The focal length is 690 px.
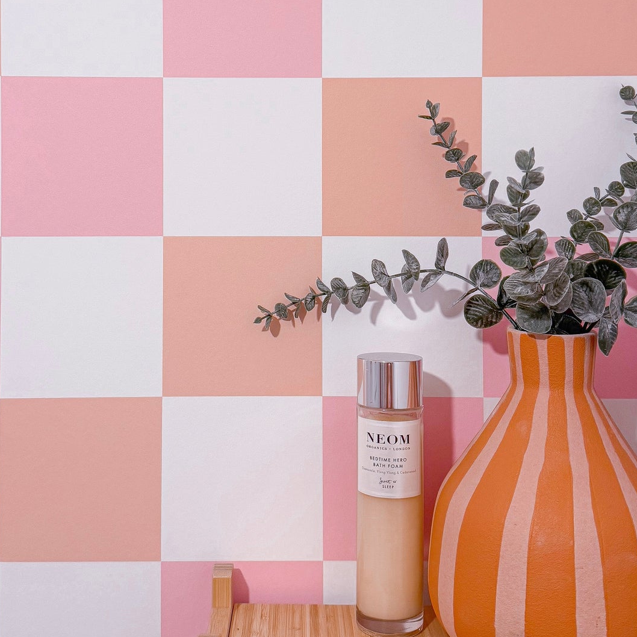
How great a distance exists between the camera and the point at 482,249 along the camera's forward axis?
0.79 metres

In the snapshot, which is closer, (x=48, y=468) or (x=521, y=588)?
(x=521, y=588)

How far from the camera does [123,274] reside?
789mm

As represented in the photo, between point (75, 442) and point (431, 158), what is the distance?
0.52 meters

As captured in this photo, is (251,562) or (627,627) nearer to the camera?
(627,627)

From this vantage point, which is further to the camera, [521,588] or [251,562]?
[251,562]

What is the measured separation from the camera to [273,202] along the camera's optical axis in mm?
790

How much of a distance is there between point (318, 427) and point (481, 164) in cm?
36

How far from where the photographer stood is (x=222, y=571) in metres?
0.77

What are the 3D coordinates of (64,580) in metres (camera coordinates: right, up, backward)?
(-0.29, -0.30, -0.79)

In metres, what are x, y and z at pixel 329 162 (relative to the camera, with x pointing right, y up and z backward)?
(0.01, 0.18, -0.79)

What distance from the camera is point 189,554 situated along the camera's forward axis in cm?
80

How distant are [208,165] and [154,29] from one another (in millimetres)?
165

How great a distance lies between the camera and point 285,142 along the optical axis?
2.60 ft

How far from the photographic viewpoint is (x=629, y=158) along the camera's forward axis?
783 mm

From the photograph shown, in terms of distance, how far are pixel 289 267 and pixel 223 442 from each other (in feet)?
0.71

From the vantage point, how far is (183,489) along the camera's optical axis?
0.80 m

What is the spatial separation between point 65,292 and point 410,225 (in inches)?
15.8

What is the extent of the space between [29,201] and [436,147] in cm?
47

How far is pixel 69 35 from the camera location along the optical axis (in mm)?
785

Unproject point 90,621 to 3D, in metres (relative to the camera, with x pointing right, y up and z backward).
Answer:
(-0.27, -0.35, -0.79)
